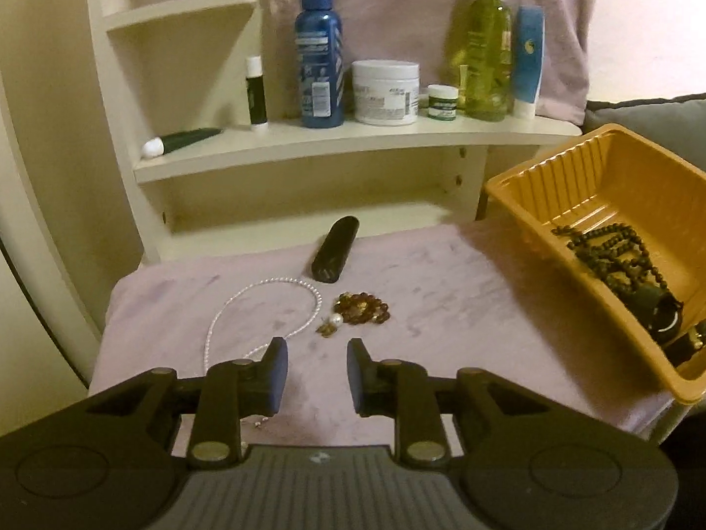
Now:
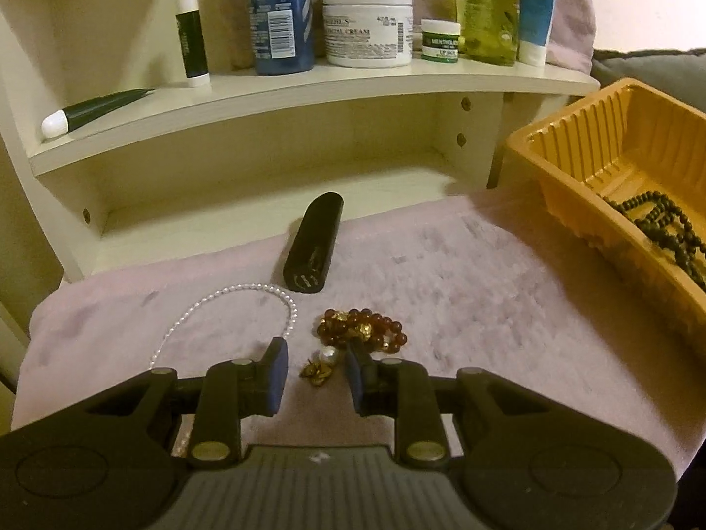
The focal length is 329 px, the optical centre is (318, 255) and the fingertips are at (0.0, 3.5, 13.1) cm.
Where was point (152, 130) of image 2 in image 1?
[224, 162]
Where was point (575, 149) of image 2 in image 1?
[551, 189]
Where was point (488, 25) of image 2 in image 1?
[482, 89]
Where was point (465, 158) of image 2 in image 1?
[462, 193]
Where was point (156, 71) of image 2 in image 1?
[225, 114]
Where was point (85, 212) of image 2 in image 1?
[163, 215]
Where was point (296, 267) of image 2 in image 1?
[320, 265]
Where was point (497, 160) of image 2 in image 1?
[483, 198]
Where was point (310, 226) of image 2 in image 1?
[332, 239]
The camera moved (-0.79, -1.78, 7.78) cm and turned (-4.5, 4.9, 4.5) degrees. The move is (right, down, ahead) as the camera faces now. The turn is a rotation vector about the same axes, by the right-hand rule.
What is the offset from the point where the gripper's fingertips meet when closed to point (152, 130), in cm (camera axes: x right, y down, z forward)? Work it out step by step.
Match in image 1: (224, 162)
Lens distortion: too large to triangulate
Estimated depth ≈ 14.7 cm
Right of the camera ≈ -8.6 cm
Down from the camera ≈ -6.5 cm
From the fingertips = (right, down, depth) - fingertips = (-8.6, -6.5, 14.7) - (0.0, 3.5, 13.1) = (-8.6, -10.0, 1.6) cm
Is that point where the fingertips would close? no
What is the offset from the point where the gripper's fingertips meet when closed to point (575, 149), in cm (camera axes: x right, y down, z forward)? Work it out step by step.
Match in image 1: (551, 189)
Lens distortion: too large to triangulate
Estimated depth ≈ 19.1 cm
Right of the camera ≈ 20.4 cm
Down from the camera ≈ -8.4 cm
From the fingertips = (right, down, depth) - fingertips = (20.4, -8.4, 19.1) - (0.0, 3.5, 13.1) = (20.4, -11.9, 6.0) cm
Is that point where the fingertips would close? no
